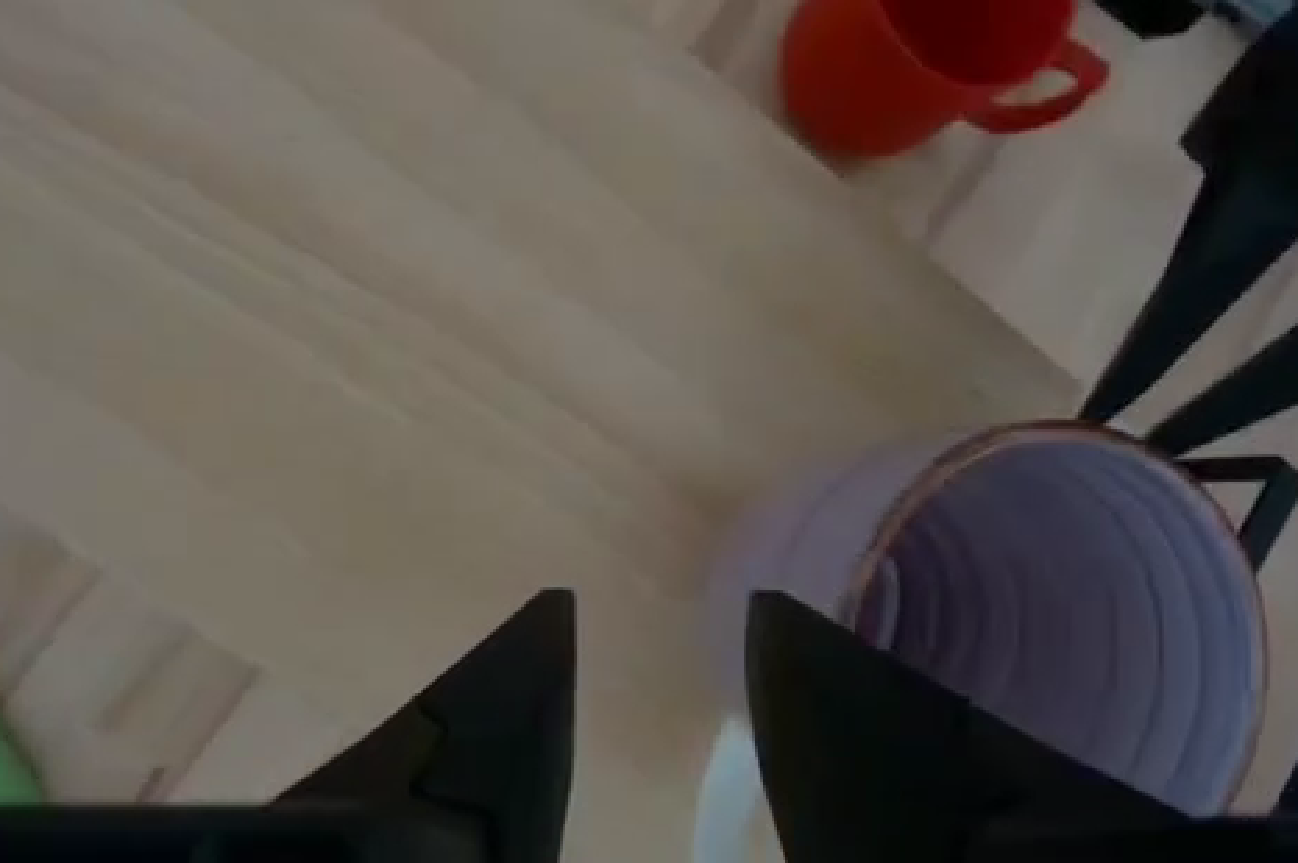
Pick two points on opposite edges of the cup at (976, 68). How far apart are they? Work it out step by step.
Physical size ≈ 13.4 cm
Opposite edges: (781, 68), (1107, 68)
Size in pixels = 1107 − 781 = 326 px
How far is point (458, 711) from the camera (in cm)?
7.3
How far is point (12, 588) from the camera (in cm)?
33.6
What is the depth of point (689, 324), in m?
0.25
